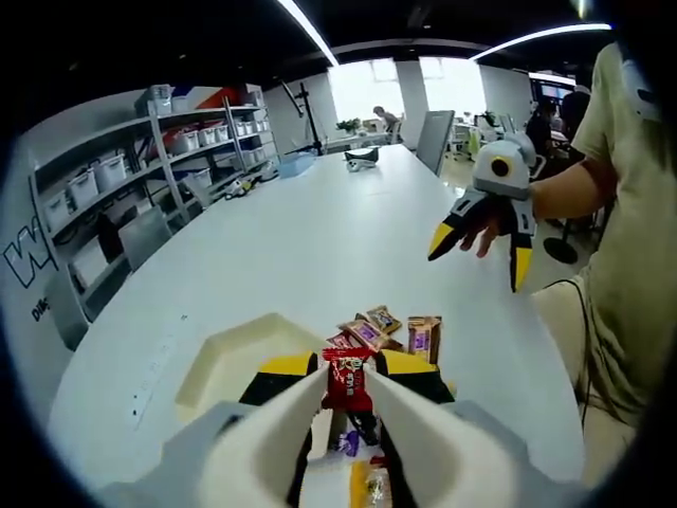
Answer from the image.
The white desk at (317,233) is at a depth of 0.52 meters.
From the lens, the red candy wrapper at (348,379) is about 0.12 meters away.
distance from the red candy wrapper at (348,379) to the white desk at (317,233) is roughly 0.42 meters
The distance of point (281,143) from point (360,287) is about 4.92 meters.
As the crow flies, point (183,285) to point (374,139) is 3.10 meters.
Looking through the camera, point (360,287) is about 0.34 meters away.
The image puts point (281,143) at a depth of 4.36 meters.
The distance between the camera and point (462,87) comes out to 3.68 meters.
